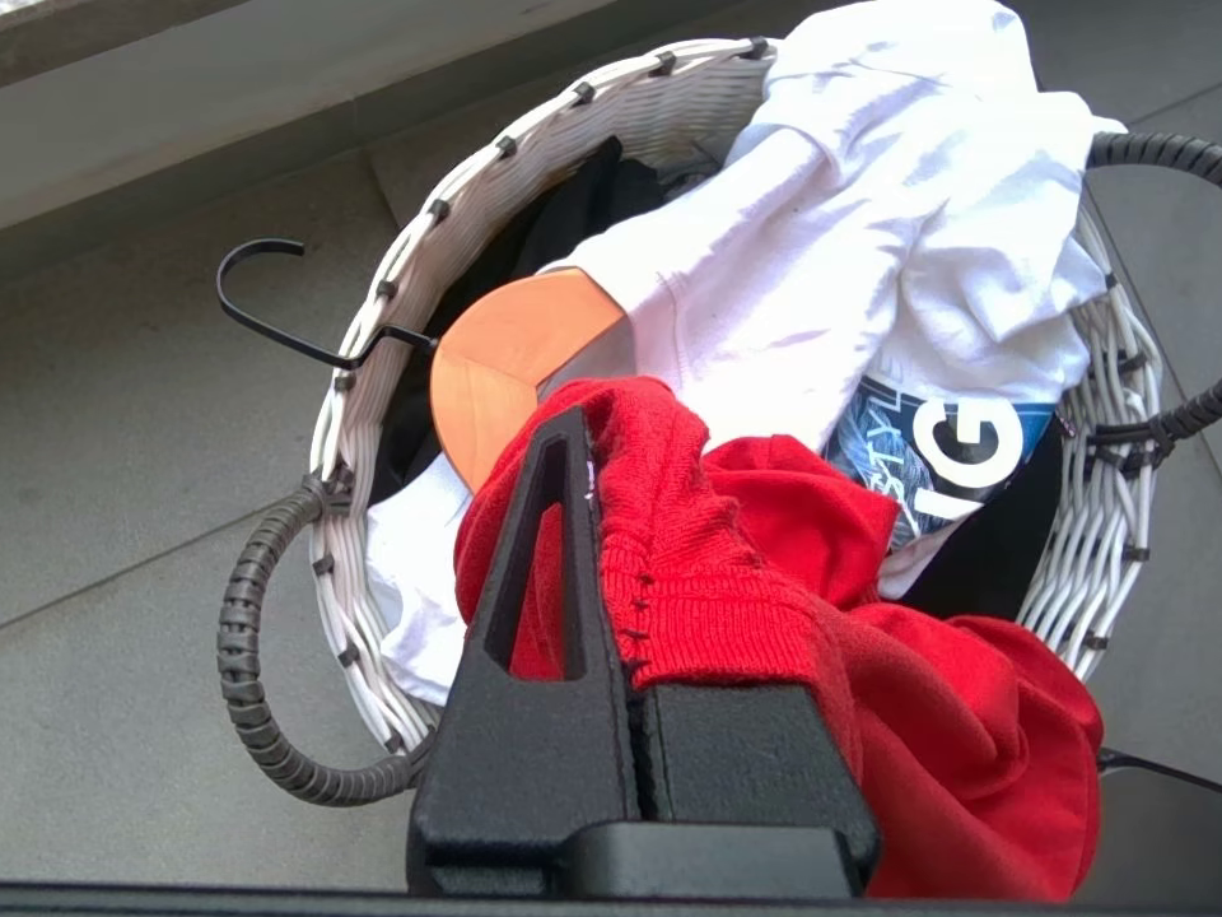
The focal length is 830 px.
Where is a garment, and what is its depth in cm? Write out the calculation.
Location: (850, 288)
Opposite edges: (753, 119), (1049, 417)
Apparent span = √((1049 − 753)² + (417 − 119)²) = 420 px
Real span ≈ 18.2 cm
Depth = focal length × real span ÷ apparent span = 830 × 18.2 ÷ 420 = 36.0 cm
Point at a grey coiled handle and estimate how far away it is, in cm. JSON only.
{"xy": [325, 785], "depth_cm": 29.1}
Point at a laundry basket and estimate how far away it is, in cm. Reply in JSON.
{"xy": [675, 97], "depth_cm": 37.3}
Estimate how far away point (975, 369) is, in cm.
36.1
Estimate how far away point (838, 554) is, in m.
0.282
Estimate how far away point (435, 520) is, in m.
0.358
